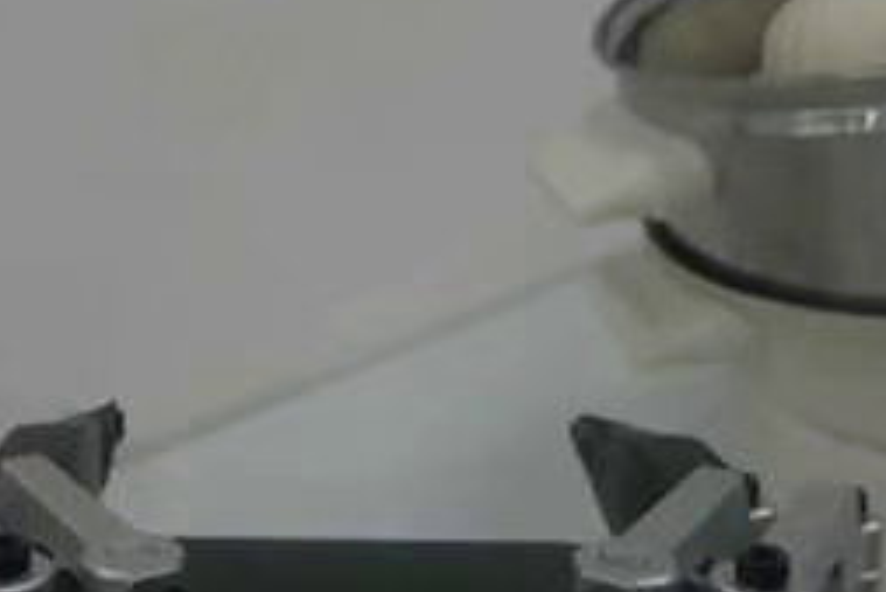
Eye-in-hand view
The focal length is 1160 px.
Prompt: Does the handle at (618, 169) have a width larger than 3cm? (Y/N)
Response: Y

